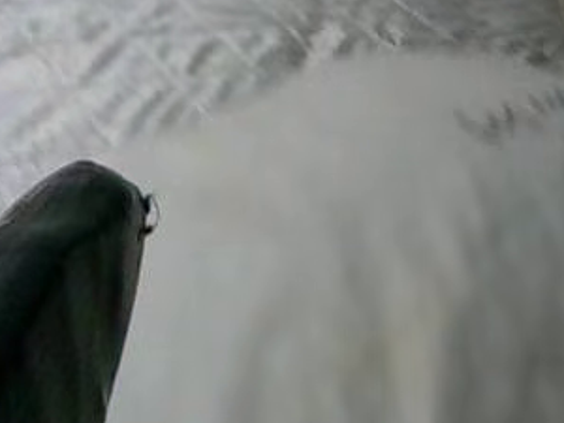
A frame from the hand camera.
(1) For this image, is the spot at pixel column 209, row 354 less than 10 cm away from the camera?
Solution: no
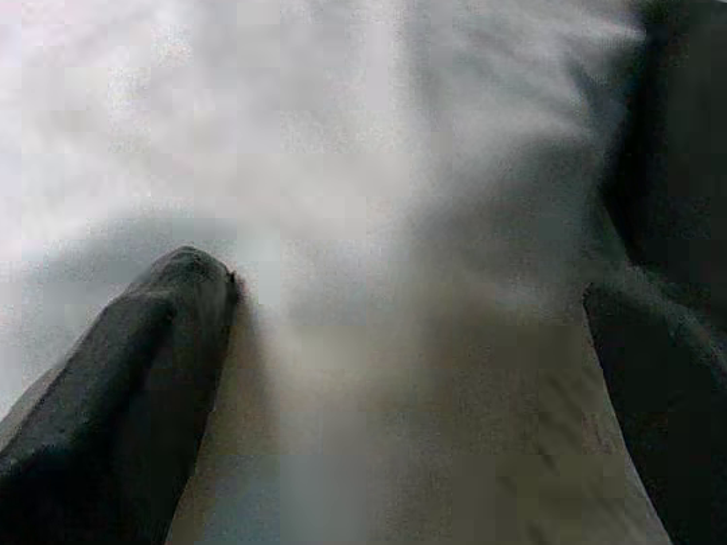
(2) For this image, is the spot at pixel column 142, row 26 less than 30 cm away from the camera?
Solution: yes
